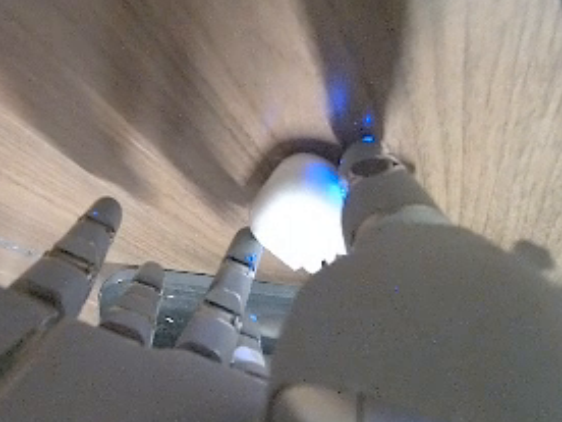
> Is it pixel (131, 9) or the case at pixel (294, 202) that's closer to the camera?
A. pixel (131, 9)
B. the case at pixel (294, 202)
A
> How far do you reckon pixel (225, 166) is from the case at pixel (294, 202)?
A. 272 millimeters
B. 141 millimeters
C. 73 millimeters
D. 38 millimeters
D
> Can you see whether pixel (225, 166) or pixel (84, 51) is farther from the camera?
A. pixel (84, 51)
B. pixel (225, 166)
B
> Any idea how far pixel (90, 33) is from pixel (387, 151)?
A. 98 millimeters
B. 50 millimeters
A
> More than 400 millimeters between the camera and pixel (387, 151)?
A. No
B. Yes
A
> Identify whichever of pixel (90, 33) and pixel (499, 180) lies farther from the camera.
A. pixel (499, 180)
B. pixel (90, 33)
A
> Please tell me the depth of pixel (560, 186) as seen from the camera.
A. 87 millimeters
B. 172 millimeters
B
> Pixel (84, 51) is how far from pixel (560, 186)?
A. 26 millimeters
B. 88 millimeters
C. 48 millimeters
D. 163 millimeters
D
